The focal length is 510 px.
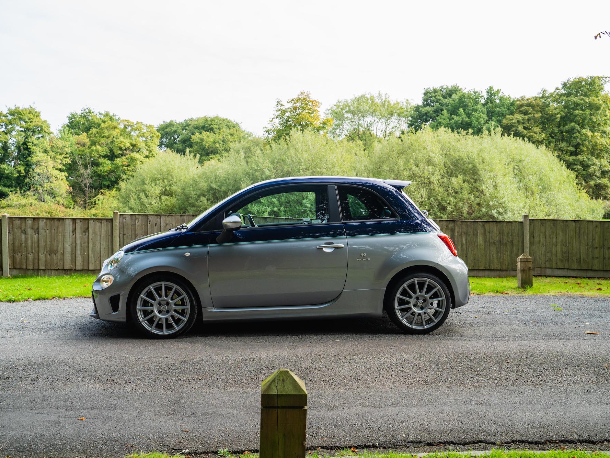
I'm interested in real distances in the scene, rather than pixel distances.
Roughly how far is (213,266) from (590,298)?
770 cm

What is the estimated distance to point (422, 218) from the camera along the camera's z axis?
6.66 metres

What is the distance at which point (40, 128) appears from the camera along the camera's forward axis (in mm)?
47903

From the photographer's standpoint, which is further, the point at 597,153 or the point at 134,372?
the point at 597,153

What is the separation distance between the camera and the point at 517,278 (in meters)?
11.6

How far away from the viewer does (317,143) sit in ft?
84.5

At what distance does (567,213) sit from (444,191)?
5.61 meters

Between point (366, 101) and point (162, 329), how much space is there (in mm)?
51671

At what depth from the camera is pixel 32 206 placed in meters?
32.8

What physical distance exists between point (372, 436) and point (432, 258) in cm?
330

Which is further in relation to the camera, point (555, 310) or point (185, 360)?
point (555, 310)

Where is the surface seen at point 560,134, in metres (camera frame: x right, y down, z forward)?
(21.07, -7.78, 42.45)

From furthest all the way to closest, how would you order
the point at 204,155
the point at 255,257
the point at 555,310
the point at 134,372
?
1. the point at 204,155
2. the point at 555,310
3. the point at 255,257
4. the point at 134,372

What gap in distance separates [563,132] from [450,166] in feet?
85.1

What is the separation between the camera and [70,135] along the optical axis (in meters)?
54.1

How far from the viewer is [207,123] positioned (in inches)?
2806

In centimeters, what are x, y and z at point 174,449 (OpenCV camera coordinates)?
(-84, 142, 330)

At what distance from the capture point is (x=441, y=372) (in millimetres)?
4987

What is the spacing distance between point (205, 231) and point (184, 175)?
23.9 m

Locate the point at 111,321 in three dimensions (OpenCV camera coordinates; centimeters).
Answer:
(-251, 120, 663)

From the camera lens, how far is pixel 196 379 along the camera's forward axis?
4762 mm

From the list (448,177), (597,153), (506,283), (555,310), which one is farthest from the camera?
(597,153)
